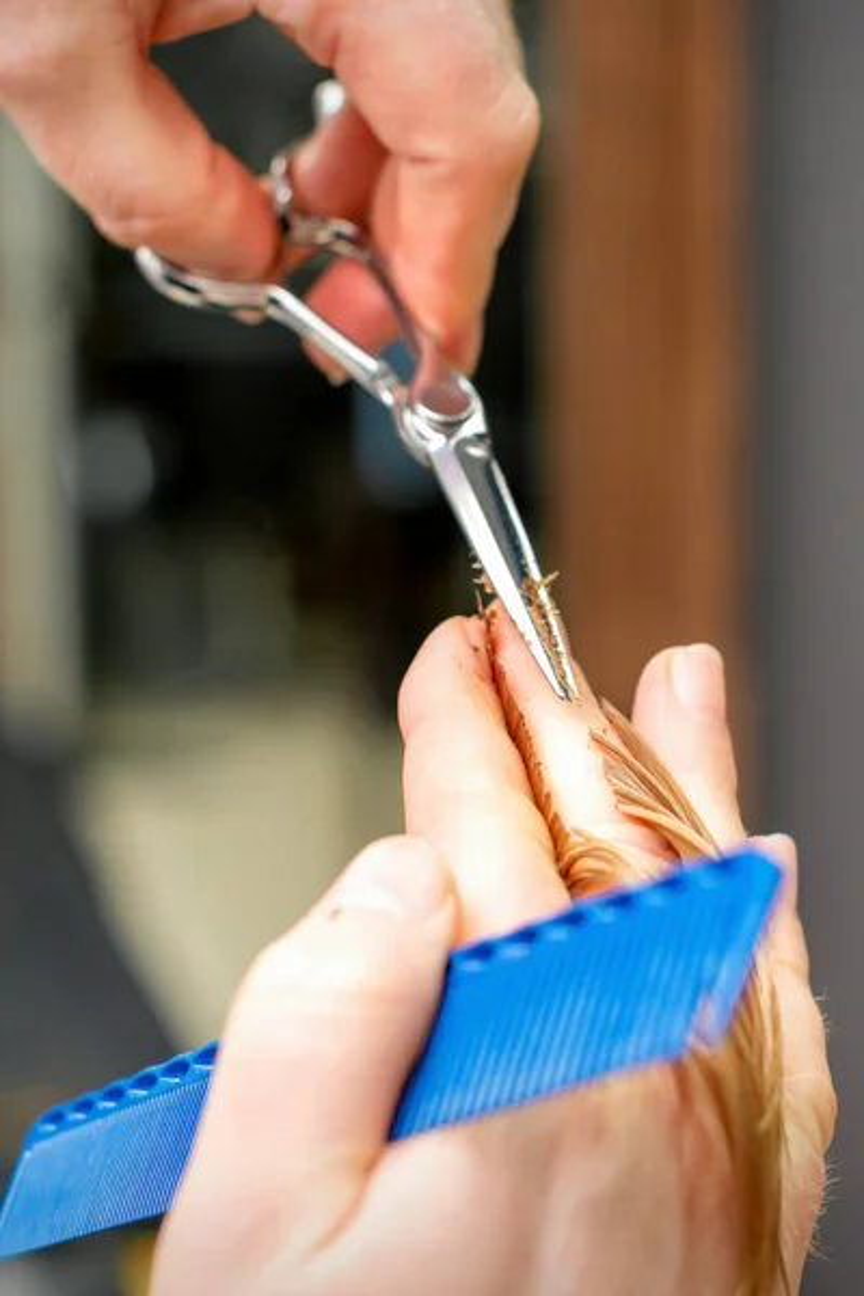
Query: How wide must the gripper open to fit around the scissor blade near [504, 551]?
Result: Around 0.3 in across.
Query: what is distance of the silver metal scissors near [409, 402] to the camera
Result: It's 16.8 in away.
